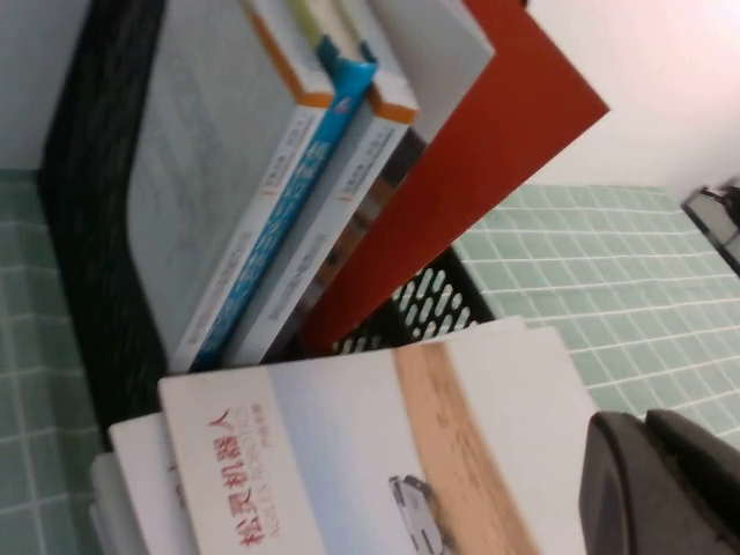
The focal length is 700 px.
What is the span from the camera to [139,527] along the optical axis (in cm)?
30.8

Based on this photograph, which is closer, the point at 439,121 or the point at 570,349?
the point at 439,121

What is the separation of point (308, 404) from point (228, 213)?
118mm

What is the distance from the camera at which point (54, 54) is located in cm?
45.8

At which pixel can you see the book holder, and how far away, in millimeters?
(94, 231), 430 millimeters

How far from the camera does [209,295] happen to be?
0.319 m

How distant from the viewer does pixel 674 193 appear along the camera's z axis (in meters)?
1.069

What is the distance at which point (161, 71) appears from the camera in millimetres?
351

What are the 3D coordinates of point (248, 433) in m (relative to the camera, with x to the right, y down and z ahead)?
(-0.060, 0.072, 0.341)

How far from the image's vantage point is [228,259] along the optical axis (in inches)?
11.99

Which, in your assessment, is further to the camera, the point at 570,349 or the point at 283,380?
the point at 570,349

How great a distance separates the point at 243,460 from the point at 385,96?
180mm

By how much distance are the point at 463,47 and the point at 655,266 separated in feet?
2.233

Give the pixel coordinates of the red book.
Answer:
(463, 197)

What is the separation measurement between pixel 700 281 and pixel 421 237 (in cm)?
65.2

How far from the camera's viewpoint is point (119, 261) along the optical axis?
1.305 feet

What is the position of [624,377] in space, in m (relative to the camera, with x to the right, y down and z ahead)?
(0.251, 0.092, 0.702)

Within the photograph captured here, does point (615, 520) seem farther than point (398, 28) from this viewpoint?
No

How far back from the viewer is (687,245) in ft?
3.179
